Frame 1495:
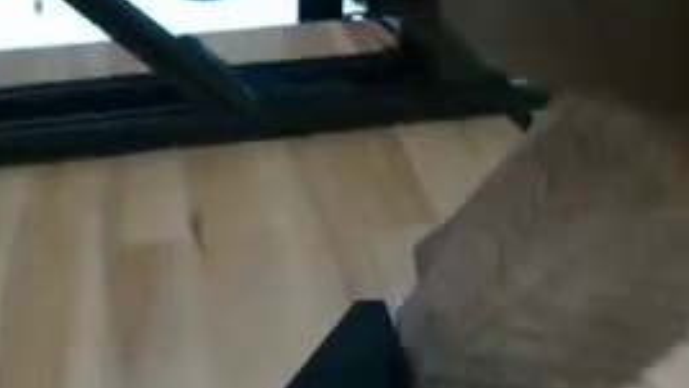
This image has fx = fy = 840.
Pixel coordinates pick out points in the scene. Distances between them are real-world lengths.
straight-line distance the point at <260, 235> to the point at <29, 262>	0.11 m
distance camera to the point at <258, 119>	0.51 m
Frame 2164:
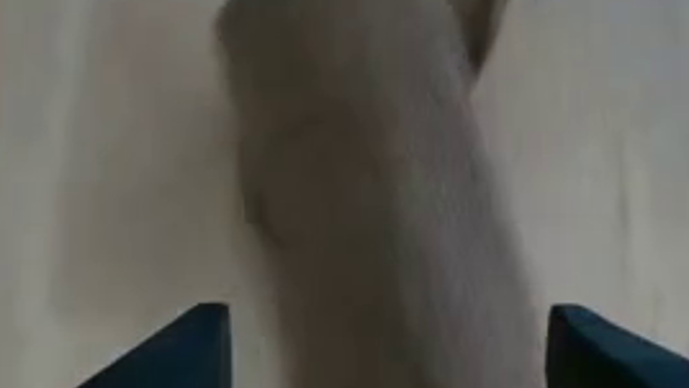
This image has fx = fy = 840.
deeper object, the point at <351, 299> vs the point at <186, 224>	The point at <186, 224>
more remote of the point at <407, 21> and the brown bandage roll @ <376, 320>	The point at <407, 21>
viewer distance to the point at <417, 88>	0.14 m
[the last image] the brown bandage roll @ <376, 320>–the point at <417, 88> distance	0.04 m
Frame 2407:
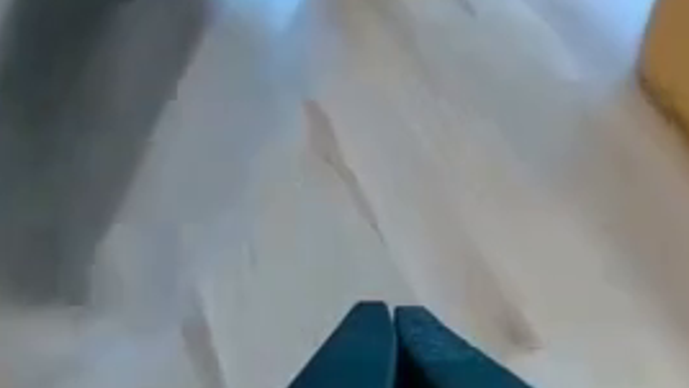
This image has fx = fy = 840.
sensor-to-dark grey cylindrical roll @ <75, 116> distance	0.19 m
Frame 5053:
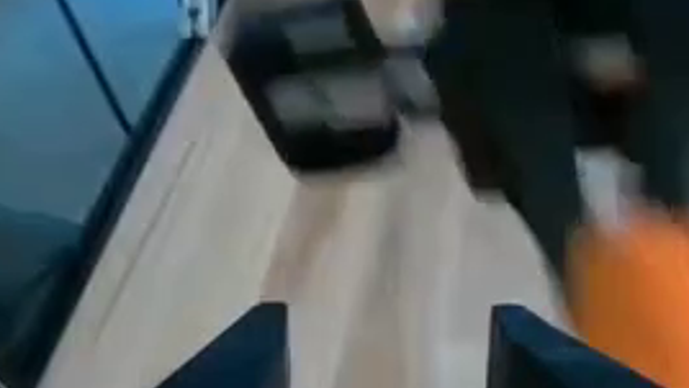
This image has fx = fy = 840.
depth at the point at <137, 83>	0.55 m
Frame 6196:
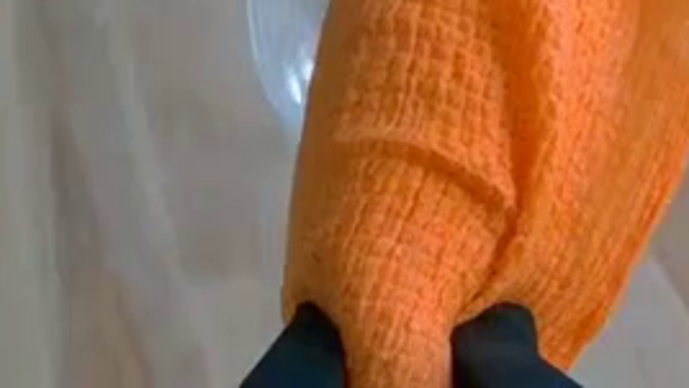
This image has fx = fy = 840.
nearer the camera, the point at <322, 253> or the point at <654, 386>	The point at <322, 253>
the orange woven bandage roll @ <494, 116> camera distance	0.10 m
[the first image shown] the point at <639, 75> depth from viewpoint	0.06 m
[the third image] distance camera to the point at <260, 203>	0.36 m
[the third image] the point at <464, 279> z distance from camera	0.36 m
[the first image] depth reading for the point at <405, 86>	0.53 m
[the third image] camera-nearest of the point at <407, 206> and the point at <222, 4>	The point at <222, 4>
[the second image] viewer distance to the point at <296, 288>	0.14 m
